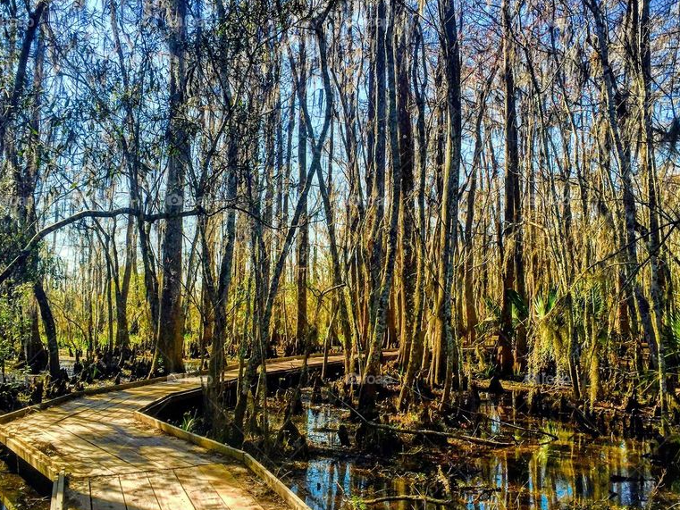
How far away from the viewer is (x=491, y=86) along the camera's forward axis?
11773 mm

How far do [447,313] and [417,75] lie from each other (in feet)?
25.0

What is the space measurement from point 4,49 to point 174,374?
23.0ft

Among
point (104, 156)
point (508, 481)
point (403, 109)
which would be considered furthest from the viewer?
point (403, 109)

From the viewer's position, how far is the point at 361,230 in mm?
10792

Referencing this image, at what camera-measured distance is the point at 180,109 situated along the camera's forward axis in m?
8.07

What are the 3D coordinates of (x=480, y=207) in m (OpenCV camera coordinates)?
(3.91, -1.32, 17.92)

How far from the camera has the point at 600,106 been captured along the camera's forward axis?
31.3ft

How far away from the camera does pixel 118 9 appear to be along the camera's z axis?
11846 mm

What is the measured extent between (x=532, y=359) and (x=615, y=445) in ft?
8.42

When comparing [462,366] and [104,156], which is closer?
[104,156]

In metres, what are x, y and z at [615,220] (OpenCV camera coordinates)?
(3.29, -0.42, 7.66)

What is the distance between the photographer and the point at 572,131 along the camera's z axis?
40.7 ft

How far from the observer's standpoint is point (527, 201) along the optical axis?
15392mm

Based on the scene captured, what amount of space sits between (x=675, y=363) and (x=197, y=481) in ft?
23.0

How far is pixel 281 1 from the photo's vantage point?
25.1 ft

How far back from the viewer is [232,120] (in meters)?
7.44

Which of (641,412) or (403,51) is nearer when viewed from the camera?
(641,412)

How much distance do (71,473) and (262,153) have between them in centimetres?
537

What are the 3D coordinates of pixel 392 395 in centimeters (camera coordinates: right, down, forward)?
(85, 224, 1031)

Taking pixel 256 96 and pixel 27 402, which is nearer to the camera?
pixel 256 96

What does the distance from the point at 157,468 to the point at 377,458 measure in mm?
2669

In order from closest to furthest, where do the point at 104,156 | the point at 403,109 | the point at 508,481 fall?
1. the point at 508,481
2. the point at 104,156
3. the point at 403,109
